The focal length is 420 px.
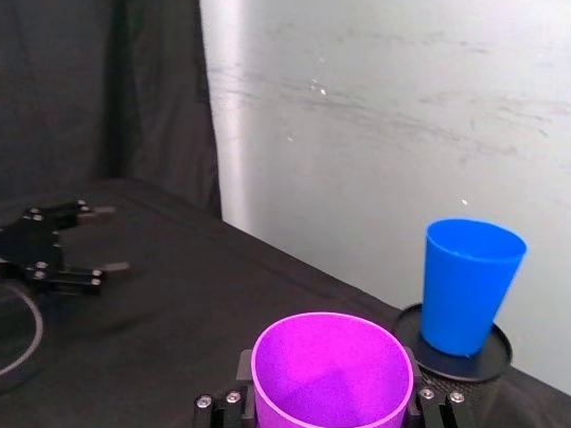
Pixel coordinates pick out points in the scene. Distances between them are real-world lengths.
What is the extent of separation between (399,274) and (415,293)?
0.048 meters

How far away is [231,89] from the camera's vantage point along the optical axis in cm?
101.5

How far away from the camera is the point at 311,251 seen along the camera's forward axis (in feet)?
3.247

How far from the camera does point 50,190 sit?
0.801 metres

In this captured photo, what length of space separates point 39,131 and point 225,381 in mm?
617

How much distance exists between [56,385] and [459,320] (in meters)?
0.344

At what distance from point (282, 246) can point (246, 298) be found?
1.837 feet

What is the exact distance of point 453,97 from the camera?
66.1 centimetres

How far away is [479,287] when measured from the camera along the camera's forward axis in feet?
0.826

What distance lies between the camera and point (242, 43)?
3.119 ft

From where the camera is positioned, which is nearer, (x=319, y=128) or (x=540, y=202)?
(x=540, y=202)

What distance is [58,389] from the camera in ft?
1.194

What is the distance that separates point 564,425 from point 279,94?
0.766m

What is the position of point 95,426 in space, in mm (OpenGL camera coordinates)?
(-153, -171, -331)

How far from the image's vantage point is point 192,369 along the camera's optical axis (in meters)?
0.392

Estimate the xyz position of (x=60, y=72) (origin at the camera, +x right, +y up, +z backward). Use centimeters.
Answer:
(-39.4, 24.8, -74.5)

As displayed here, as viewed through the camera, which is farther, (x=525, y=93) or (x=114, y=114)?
(x=114, y=114)

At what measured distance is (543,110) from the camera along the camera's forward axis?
1.901 feet

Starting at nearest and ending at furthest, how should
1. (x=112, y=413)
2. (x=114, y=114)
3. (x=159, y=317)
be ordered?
(x=112, y=413)
(x=159, y=317)
(x=114, y=114)

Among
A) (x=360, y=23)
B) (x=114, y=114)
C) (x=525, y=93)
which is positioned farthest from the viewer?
(x=114, y=114)

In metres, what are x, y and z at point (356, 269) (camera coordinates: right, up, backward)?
(0.156, -0.122, -0.907)

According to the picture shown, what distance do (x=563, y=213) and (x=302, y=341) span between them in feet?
1.952

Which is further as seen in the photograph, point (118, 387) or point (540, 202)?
point (540, 202)
